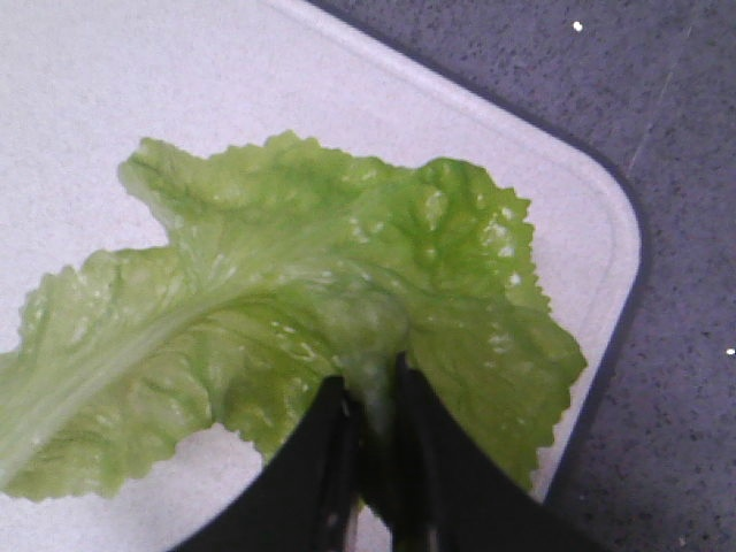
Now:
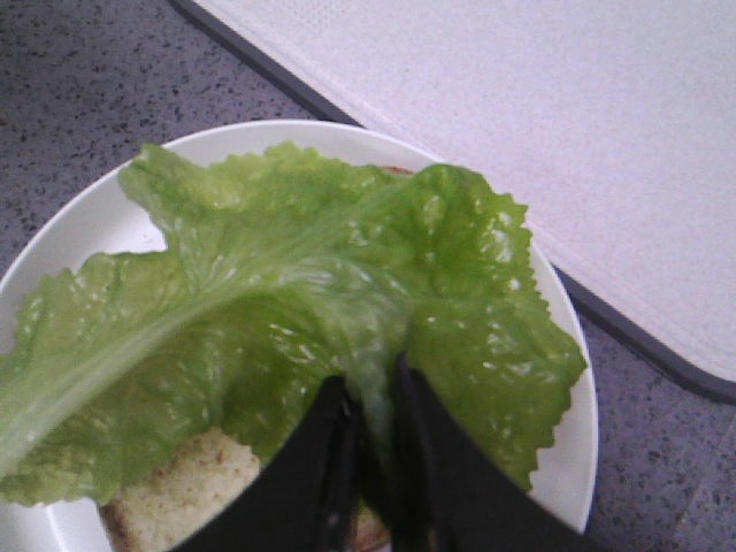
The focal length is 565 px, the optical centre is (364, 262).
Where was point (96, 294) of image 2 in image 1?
moved
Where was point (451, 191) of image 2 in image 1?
moved
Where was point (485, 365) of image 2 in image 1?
moved
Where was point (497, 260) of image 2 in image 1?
moved
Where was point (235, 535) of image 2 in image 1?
on the gripper
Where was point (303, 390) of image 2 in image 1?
moved
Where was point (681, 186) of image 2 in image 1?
hidden
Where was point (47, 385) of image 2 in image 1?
moved
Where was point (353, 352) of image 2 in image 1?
moved
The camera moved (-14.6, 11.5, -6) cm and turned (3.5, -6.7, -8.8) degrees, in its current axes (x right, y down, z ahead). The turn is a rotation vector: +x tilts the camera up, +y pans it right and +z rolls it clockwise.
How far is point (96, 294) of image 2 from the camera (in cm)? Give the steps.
Same point in image 1: it moved, so can't triangulate
Depth ≈ 12.9 cm
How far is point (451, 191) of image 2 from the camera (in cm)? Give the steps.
Same point in image 1: it moved, so can't triangulate
Depth ≈ 14.7 cm
